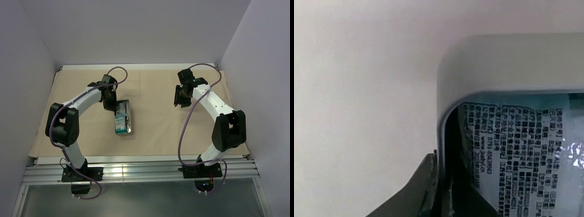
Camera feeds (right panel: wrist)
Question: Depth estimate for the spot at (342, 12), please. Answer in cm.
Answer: Looks like 16.4 cm.

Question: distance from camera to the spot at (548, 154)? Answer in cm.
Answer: Looks like 12.5 cm.

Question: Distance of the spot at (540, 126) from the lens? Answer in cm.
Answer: The depth is 12.2 cm.

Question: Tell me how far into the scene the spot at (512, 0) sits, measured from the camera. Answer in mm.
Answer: It's 170 mm away.

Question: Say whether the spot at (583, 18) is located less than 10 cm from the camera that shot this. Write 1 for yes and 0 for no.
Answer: 0

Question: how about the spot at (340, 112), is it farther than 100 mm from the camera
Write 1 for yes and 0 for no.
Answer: 1

